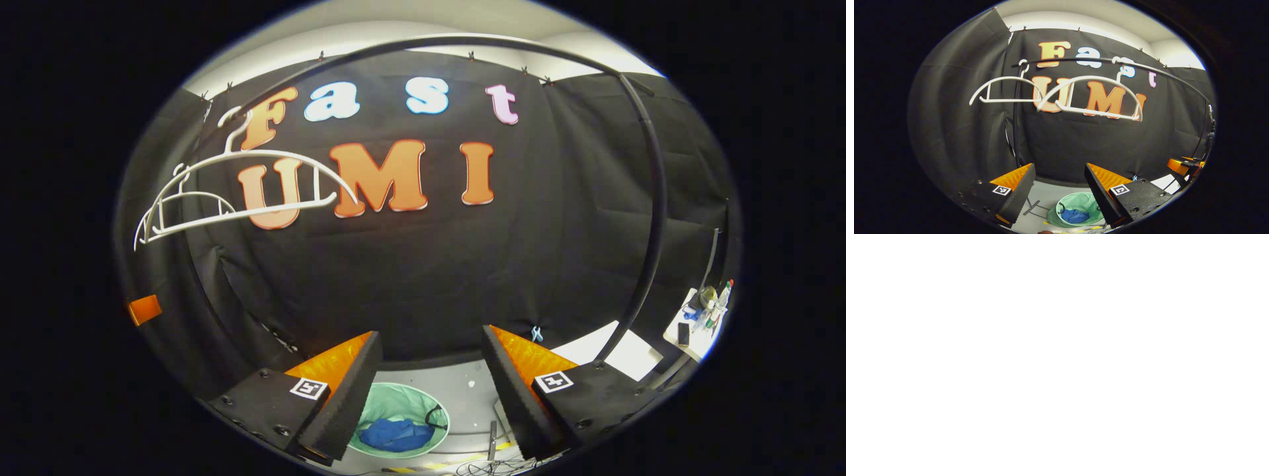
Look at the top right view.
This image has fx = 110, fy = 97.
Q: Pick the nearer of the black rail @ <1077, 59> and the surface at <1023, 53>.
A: black rail @ <1077, 59>
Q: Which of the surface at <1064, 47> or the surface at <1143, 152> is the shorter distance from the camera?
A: surface at <1064, 47>
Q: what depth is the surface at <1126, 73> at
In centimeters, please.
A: 70.3
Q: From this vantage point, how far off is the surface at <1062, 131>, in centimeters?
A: 82.9
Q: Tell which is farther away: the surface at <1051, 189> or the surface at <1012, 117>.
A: surface at <1051, 189>
